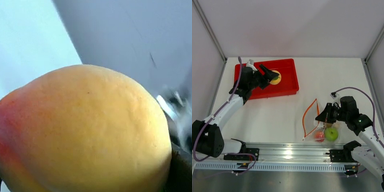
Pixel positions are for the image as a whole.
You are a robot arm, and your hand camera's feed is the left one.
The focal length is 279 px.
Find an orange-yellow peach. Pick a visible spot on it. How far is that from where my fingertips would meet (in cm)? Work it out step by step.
Where the fingertips would meet: at (81, 145), depth ≈ 14.9 cm
Orange-yellow peach: at (81, 134), depth ≈ 10.1 cm
Ahead = object depth - fingertip depth = 10.1 - 14.9 = -4.8 cm
Right of the fingertips ≈ 0.0 cm
Down from the fingertips ≈ -1.0 cm
Distance = sqrt(ahead^2 + right^2 + down^2) = sqrt((-4.8)^2 + 0.0^2 + (-1.0)^2) = 4.9 cm
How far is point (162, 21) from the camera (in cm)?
69.8
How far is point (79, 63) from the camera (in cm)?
74.6
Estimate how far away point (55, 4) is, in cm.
73.7
